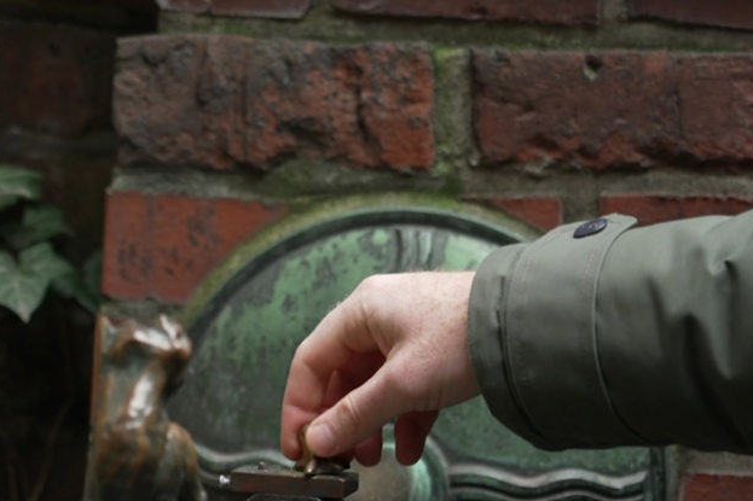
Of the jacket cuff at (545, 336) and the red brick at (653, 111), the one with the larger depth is the red brick.
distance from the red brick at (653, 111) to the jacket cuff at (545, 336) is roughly 0.8ft
